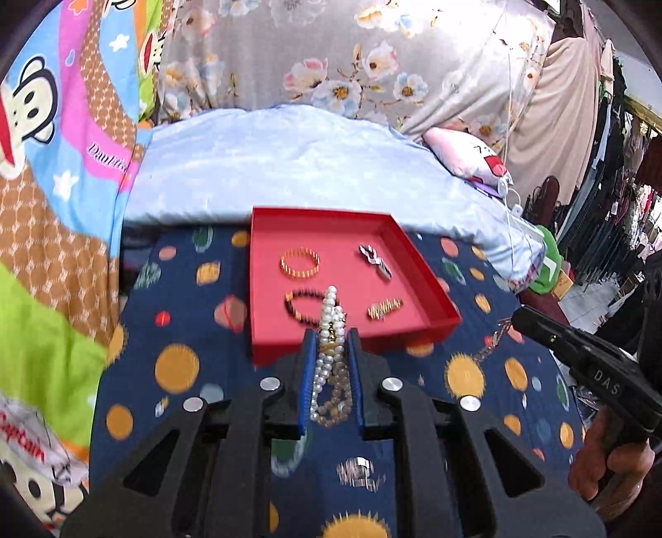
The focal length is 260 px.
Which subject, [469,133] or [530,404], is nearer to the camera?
[530,404]

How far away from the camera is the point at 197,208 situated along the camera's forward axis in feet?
1.202

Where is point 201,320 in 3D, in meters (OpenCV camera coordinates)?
(-0.152, 0.061, 0.267)

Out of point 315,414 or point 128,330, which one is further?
point 128,330

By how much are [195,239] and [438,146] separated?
1089mm

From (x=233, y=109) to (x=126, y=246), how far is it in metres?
0.794

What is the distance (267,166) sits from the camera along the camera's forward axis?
1.744ft

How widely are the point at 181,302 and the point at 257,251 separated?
14.0 centimetres

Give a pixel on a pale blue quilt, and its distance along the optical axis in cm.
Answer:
(310, 165), 58.9 cm

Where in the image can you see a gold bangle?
[300, 262]

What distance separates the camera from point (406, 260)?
1.301 ft

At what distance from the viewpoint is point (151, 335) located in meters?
0.233

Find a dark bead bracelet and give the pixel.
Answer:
(303, 304)

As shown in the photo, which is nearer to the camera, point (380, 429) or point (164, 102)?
point (380, 429)

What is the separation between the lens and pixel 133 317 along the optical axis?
24.1 centimetres

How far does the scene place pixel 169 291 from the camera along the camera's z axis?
0.287 metres

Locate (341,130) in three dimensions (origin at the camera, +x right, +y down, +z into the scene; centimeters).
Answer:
(4.6, -57.2, 93.5)

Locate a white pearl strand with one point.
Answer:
[328, 306]

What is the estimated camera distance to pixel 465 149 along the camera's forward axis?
0.905 metres

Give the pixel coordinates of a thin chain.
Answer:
(495, 340)

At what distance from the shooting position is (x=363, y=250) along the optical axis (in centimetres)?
40.8

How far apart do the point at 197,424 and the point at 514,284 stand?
794 mm
